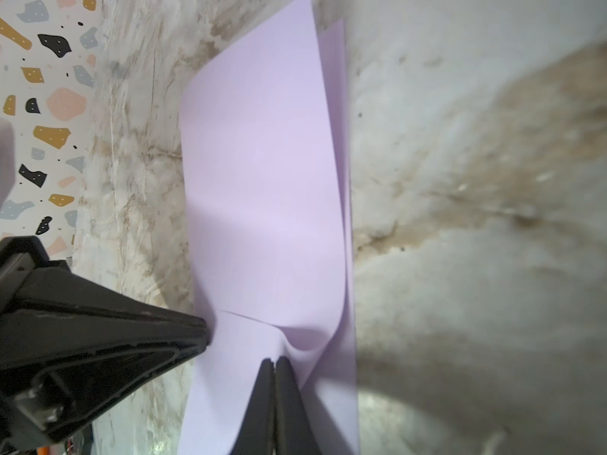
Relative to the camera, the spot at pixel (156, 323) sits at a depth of 113 millimetres.
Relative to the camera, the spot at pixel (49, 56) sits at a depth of 405 millimetres.
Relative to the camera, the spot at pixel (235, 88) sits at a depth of 124 millimetres.
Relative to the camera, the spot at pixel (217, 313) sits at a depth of 126 millimetres.
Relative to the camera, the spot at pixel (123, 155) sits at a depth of 259 millimetres.
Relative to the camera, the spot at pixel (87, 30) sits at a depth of 428 millimetres.
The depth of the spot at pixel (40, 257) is 124 millimetres.
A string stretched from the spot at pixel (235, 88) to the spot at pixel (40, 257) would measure 136 millimetres.
